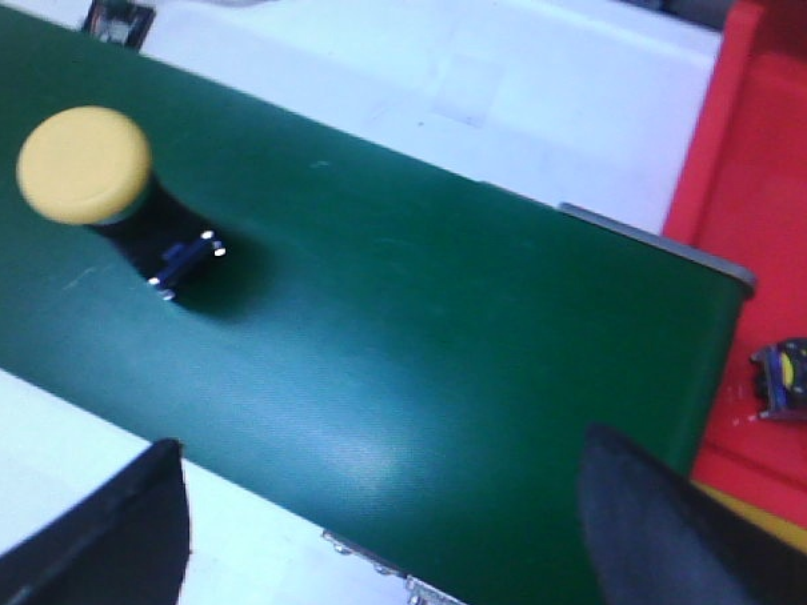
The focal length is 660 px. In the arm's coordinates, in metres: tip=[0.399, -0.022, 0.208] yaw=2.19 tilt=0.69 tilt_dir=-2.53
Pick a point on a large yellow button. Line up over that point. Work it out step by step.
Large yellow button: at (83, 165)
Going straight down, the gripper lands at: (392, 509)
Offset right in the image ≈ -0.072 m
Offset up in the image ≈ 0.077 m
Image right, in the arm's axes = (cos(yaw), sin(yaw)) = (cos(2.19), sin(2.19)) = (-0.580, 0.814)
Image up, in the arm's axes = (-sin(yaw), cos(yaw)) = (-0.814, -0.580)
Move = offset right × image right + offset up × image up = -0.072 × (-0.580, 0.814) + 0.077 × (-0.814, -0.580) = (-0.021, -0.103) m
Target = tip + move = (0.399, -0.022) + (-0.021, -0.103) = (0.378, -0.125) m
Length of the move = √((-0.021)² + (-0.103)²) = 0.105 m
Already lined up (within 0.02 m)? 0.105 ≥ 0.02, so no
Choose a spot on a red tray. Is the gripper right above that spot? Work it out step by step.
Red tray: at (742, 196)
Going straight down, the gripper lands at: (392, 509)
Offset right in the image ≈ 0.182 m
Offset up in the image ≈ 0.150 m
Image right, in the arm's axes = (cos(yaw), sin(yaw)) = (cos(2.19), sin(2.19)) = (-0.580, 0.814)
Image up, in the arm's axes = (-sin(yaw), cos(yaw)) = (-0.814, -0.580)
Move = offset right × image right + offset up × image up = 0.182 × (-0.580, 0.814) + 0.150 × (-0.814, -0.580) = (-0.228, 0.061) m
Target = tip + move = (0.399, -0.022) + (-0.228, 0.061) = (0.171, 0.039) m
Length of the move = √((-0.228)² + 0.061²) = 0.236 m
Lined up (within 0.02 m)? 0.236 ≥ 0.02, so no
